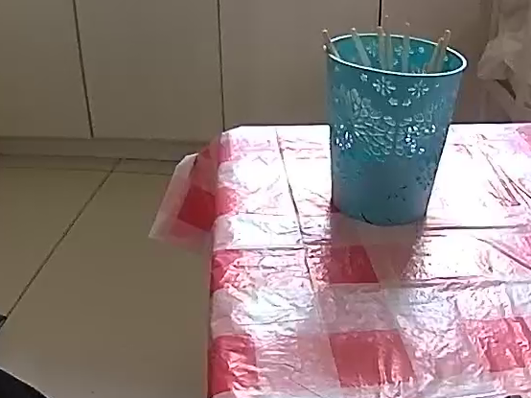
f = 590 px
Horizontal move in the image needed to bring the red-and-white checked cloth located at (488, 323) to the turquoise perforated holder located at (394, 136): left.
Along the image's vertical axis, the red-and-white checked cloth located at (488, 323) is displaced from the turquoise perforated holder located at (394, 136) in this direction: down.
